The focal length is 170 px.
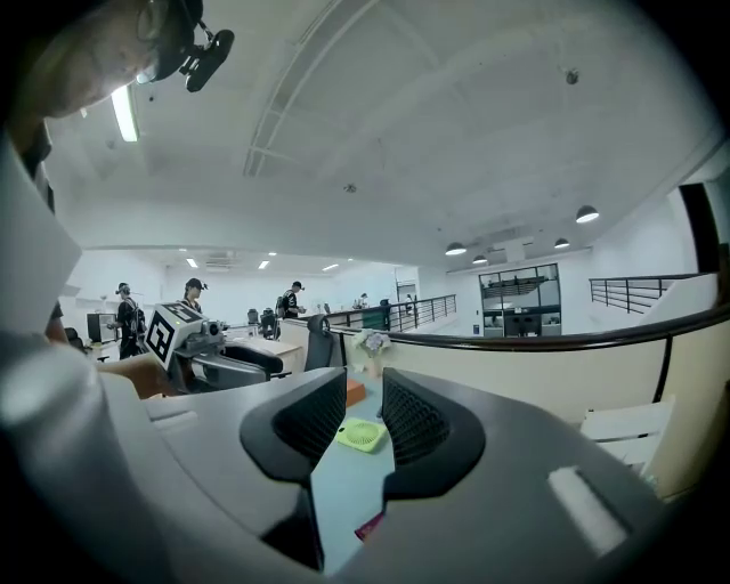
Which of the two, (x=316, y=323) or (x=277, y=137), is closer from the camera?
(x=316, y=323)

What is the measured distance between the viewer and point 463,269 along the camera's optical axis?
640.4cm

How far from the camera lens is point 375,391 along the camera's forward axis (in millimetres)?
811

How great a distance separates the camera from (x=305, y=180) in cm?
285.9

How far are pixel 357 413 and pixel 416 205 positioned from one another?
13.929 ft

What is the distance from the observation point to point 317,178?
2.82m

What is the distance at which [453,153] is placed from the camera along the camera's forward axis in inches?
92.58

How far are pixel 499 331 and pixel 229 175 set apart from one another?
8841 millimetres

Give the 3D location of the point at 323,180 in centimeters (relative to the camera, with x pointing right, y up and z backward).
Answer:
(-80.2, 193.7, -291.0)

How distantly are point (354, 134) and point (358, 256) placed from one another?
88.90 inches

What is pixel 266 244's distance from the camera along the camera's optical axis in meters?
2.44

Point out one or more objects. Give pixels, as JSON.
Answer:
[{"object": "maroon book", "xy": [367, 526]}]

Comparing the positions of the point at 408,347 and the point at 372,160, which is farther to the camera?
the point at 372,160

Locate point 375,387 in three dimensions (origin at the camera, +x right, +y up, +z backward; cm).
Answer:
(5.6, -57.9, -85.9)

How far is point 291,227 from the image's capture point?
2.71 m

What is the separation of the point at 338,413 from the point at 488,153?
3.89 meters

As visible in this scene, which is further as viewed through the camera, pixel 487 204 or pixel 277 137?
pixel 487 204

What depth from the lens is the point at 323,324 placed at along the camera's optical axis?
1.31m
